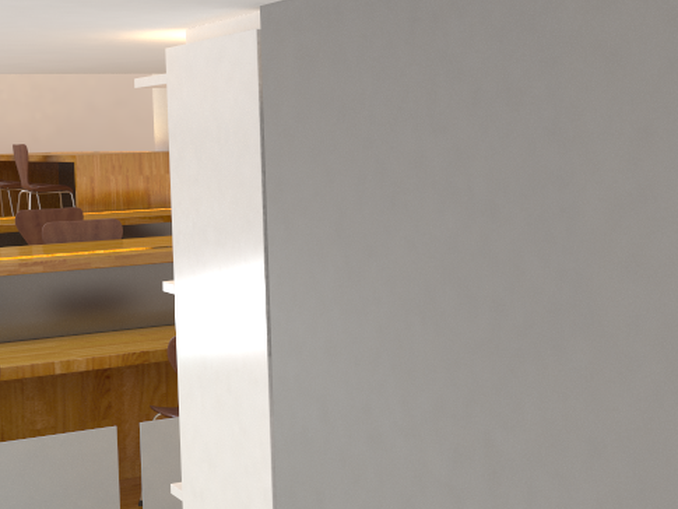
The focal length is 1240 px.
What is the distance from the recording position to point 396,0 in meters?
1.29

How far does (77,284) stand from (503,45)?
409 centimetres

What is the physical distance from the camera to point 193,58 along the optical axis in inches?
71.3

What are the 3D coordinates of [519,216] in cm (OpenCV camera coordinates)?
(16, -4, 112)

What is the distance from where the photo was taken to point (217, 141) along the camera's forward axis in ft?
5.75

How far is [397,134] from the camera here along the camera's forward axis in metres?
1.30

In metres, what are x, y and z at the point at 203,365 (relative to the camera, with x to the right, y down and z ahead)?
(-0.20, 0.16, 1.86)

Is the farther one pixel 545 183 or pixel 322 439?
pixel 322 439

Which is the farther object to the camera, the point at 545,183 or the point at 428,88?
the point at 428,88

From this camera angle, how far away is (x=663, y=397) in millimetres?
975

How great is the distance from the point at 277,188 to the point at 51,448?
169 cm

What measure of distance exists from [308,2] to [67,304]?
3730mm

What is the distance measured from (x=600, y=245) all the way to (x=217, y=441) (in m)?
0.94

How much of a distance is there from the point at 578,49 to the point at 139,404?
4295 millimetres

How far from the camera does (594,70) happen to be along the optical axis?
3.33 ft

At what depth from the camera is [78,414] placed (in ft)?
16.4

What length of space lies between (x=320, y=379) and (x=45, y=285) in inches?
143

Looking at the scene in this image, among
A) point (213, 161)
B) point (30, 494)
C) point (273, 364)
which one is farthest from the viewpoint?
point (30, 494)

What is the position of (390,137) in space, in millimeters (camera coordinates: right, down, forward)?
(55, -125, 1317)

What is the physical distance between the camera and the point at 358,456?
56.5 inches

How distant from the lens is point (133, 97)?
12.1 m

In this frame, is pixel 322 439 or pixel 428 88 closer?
pixel 428 88

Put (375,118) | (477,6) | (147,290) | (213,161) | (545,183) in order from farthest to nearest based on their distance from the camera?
(147,290)
(213,161)
(375,118)
(477,6)
(545,183)
